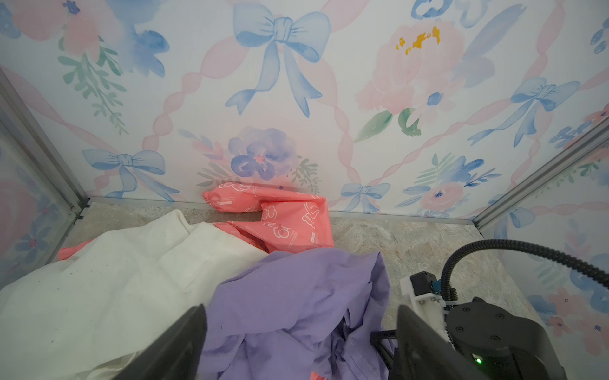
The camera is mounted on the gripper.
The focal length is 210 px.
Prompt: At which pixel can you see the white cloth, and how far away, in millimeters?
Response: x=114, y=279, 321 mm

Prompt: Quick one: depth of the spot at x=417, y=366? Answer in millimeters. Answer in a sentence.
Response: It's about 78 mm away.

Prompt: Estimate the real-world distance between the spot at x=239, y=80 and the spot at x=107, y=151. Answer in millimeters. Tell me briefly.
Response: Close to 300 mm.

Prompt: lavender cloth visible? Return a boolean.
Response: true

